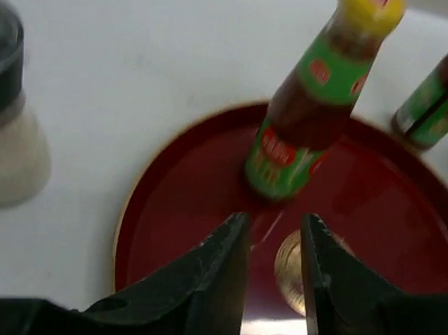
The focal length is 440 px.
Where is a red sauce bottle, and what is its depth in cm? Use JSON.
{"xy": [312, 106], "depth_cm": 26.3}
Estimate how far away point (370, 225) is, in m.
0.38
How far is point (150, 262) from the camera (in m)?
0.30
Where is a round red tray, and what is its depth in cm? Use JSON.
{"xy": [389, 210], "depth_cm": 39.8}
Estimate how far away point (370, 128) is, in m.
0.41
